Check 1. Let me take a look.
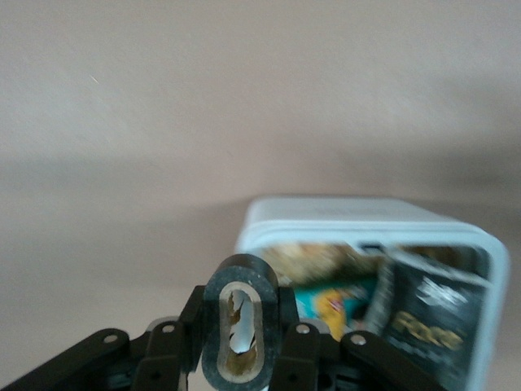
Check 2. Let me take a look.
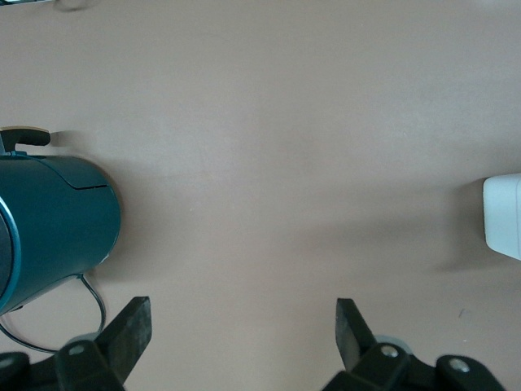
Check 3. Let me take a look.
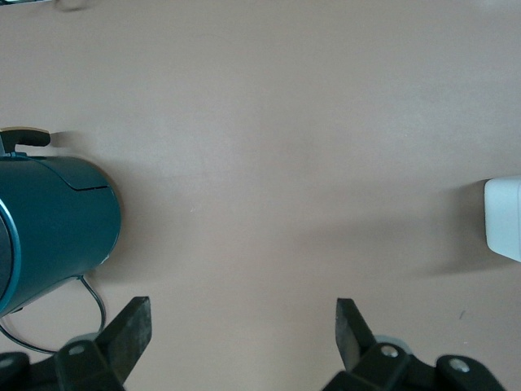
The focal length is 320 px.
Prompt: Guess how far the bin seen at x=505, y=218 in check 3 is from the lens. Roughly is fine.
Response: 54 cm

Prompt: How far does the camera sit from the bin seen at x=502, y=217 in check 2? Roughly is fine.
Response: 54 cm

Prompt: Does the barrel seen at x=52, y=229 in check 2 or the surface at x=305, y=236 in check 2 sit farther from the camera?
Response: the surface at x=305, y=236 in check 2

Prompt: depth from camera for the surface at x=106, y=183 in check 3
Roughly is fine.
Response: 59 cm

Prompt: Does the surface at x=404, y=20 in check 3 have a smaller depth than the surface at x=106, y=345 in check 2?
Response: no

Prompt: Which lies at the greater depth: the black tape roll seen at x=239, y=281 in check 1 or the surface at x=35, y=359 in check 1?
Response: the surface at x=35, y=359 in check 1

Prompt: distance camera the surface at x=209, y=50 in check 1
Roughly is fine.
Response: 26 cm

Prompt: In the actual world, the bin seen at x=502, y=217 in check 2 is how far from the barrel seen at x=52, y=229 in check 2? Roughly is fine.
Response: 71 cm

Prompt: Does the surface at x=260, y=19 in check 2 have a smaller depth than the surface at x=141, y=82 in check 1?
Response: no

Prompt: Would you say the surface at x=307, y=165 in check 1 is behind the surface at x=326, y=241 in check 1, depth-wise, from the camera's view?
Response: yes

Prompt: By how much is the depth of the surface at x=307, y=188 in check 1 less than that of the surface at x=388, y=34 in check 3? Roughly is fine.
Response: 29 cm

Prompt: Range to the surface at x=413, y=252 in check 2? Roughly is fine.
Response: 61 cm

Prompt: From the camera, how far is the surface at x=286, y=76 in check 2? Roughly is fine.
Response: 59 cm

